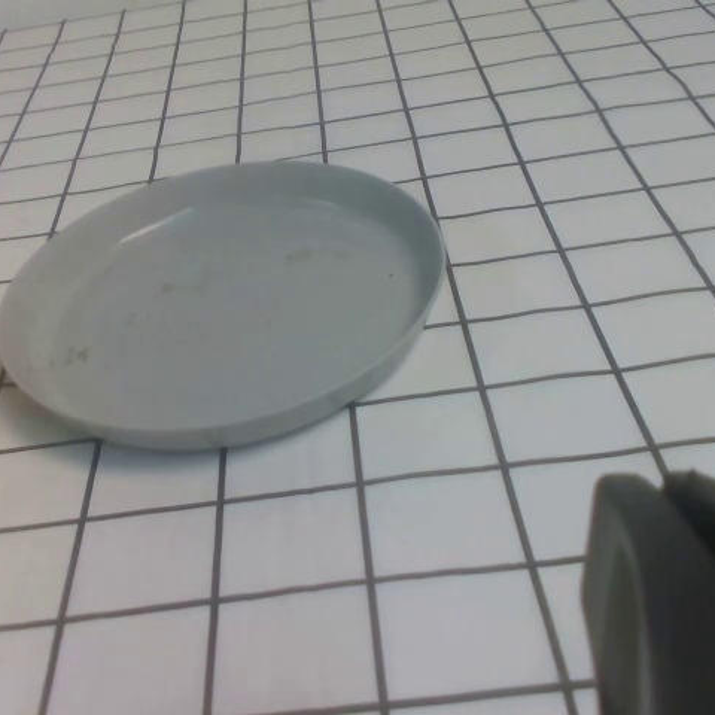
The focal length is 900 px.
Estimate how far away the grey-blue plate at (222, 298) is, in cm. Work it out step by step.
Real span ≈ 18.7 cm
Edge pixels: (1, 361), (444, 255)
Apparent span = sqrt((444 - 1)^2 + (361 - 255)^2) = 456 px
Depth = focal length * real span / apparent span = 900 * 18.7 / 456 = 36.9 cm
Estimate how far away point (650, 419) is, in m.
0.314
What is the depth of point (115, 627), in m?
0.278
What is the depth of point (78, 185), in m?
0.510
